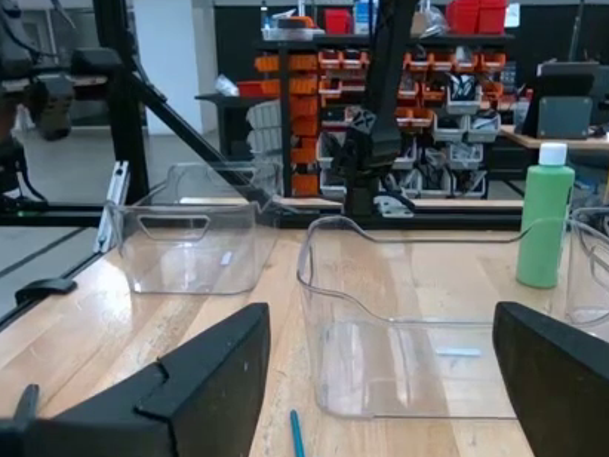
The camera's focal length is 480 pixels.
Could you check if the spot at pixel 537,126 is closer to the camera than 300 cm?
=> Yes
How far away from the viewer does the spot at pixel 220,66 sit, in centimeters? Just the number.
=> 461.1
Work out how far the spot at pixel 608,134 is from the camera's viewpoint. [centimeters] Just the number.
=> 217.2
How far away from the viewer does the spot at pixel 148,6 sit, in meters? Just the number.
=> 4.678
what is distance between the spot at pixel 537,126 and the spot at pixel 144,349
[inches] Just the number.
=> 86.3
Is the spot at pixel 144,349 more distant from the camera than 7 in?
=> Yes
